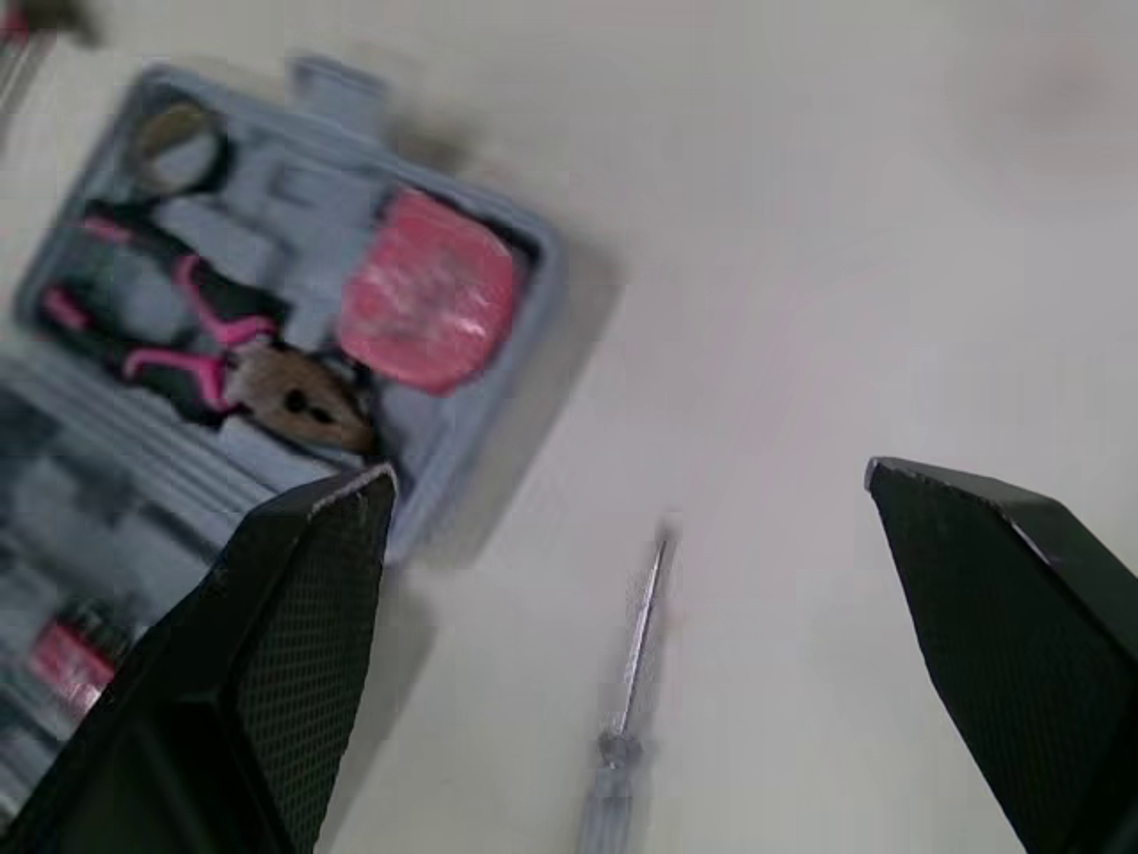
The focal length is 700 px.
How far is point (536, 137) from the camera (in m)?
0.241
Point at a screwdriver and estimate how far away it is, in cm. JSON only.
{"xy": [607, 817], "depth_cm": 20.5}
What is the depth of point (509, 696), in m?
0.216
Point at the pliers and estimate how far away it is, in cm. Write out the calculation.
Pixel: (262, 378)
Edges: (176, 410), (256, 288)
Size in the image = sqrt((256 - 176)^2 + (410 - 288)^2) = 146 px
Physical size: about 5.2 cm
Distance from the camera = focal length * physical size / size in the image = 700 * 5.2 / 146 = 24.9 cm
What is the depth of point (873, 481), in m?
0.102
